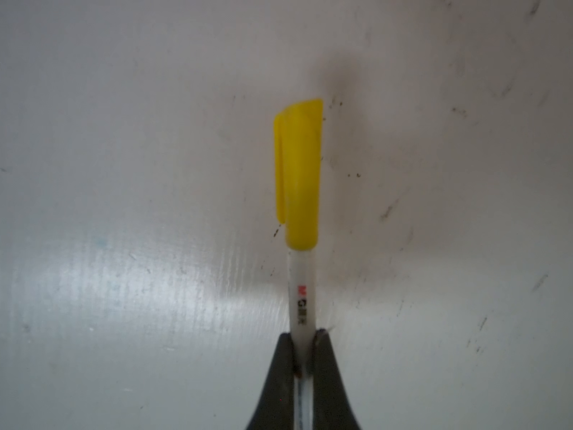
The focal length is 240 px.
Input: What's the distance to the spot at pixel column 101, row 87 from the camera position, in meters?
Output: 0.092 m.
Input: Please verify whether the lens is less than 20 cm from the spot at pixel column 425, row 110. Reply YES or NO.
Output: YES.
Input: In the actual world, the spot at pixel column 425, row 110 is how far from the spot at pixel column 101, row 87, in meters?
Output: 0.139 m.
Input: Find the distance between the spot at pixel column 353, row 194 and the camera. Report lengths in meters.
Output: 0.117 m.
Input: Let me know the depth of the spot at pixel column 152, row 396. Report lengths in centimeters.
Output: 12.2 cm.
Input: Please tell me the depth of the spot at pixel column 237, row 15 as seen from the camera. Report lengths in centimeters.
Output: 9.4 cm.
